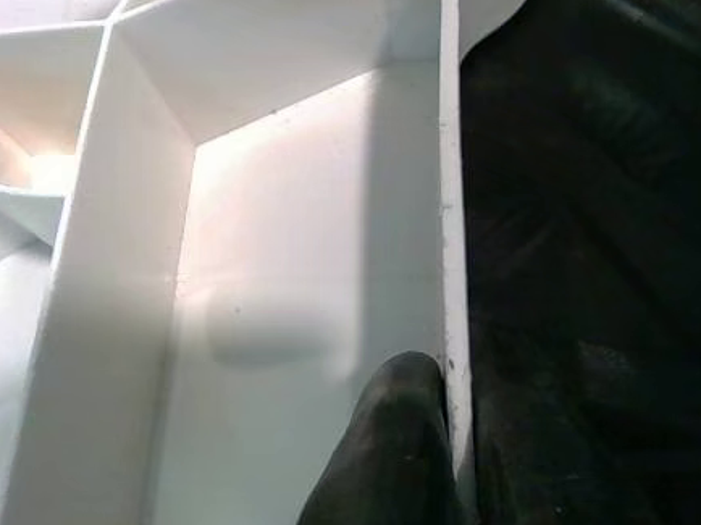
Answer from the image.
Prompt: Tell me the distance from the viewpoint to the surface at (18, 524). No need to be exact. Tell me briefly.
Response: The distance from the camera to the surface at (18, 524) is 4in.

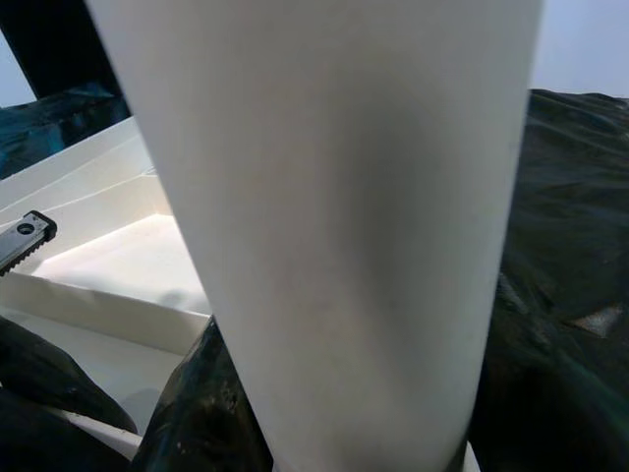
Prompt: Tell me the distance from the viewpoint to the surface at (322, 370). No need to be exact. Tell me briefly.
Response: The distance from the camera to the surface at (322, 370) is 2in.

